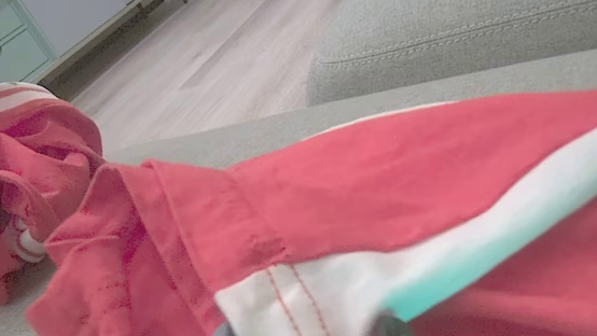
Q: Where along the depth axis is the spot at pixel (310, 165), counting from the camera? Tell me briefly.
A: The spot at pixel (310, 165) is at a depth of 0.167m.
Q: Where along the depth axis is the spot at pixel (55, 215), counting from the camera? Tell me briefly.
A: The spot at pixel (55, 215) is at a depth of 0.280m.
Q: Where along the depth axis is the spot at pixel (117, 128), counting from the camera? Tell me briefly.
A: The spot at pixel (117, 128) is at a depth of 1.847m.
